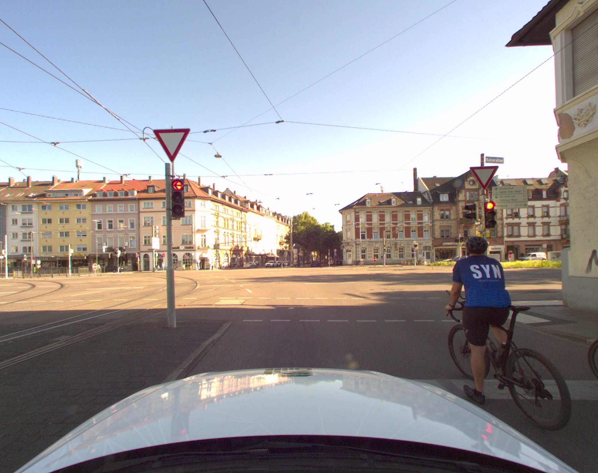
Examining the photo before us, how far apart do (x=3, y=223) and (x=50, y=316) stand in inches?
2816

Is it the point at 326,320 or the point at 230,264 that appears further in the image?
the point at 230,264

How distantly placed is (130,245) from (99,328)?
59020 mm

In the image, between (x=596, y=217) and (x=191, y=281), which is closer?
(x=596, y=217)

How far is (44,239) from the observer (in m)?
55.9

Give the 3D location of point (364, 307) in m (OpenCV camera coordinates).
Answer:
(1.97, 2.12, 8.80)

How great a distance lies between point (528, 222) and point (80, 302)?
7240 centimetres

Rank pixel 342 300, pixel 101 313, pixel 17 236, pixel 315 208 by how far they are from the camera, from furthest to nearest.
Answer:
pixel 17 236
pixel 315 208
pixel 342 300
pixel 101 313

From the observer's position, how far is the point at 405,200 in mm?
60781

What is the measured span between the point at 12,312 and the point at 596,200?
15.9 meters

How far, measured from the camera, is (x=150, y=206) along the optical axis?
5756cm

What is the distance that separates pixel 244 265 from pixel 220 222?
14.9 metres

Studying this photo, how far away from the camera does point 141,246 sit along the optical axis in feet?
186

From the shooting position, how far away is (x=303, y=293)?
1210 centimetres

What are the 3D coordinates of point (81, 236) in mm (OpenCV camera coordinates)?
(-43736, 19, 56563)

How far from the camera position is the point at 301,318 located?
716 centimetres

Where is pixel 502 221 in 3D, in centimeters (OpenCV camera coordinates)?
(3955, -276, 5947)

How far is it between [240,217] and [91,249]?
3252 centimetres

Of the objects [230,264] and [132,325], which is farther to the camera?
[230,264]

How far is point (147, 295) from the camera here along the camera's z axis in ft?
38.5

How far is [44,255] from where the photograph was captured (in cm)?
5578

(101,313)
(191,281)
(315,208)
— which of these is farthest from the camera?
(315,208)

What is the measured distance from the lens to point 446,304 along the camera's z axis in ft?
12.0
